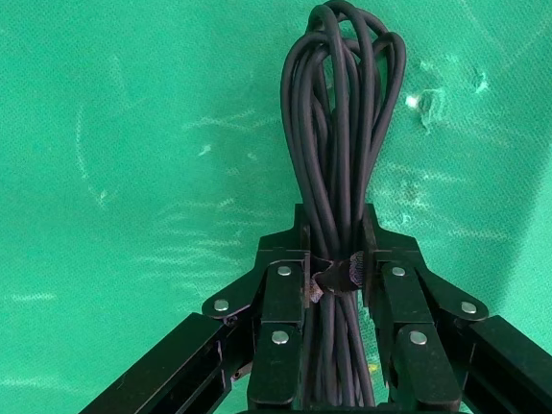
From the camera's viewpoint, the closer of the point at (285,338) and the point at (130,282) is the point at (285,338).
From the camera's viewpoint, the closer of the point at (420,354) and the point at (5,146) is the point at (420,354).
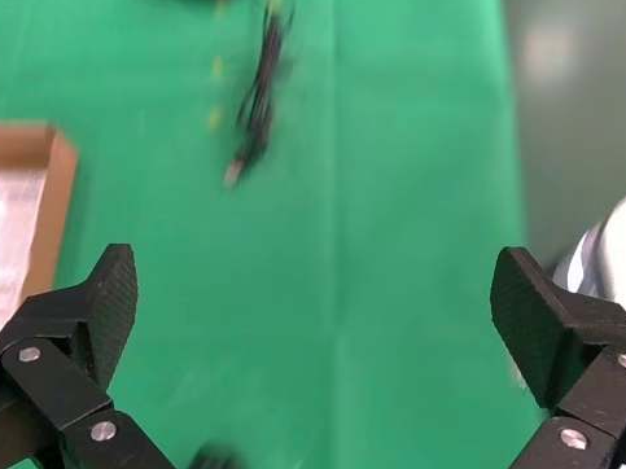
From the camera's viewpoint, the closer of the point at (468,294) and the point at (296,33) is the point at (468,294).
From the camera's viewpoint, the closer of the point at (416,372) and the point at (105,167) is the point at (416,372).
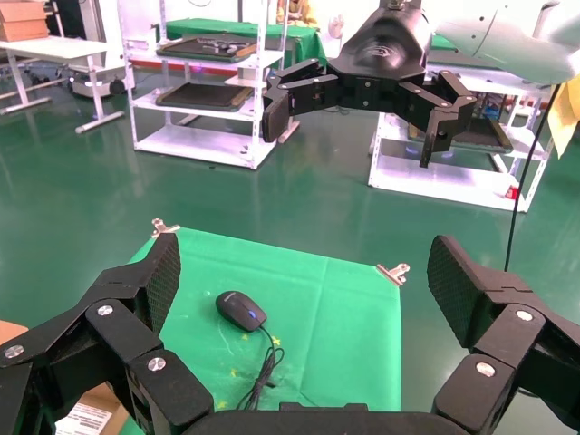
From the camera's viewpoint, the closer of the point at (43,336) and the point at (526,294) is the point at (43,336).
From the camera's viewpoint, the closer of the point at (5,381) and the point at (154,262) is the point at (5,381).
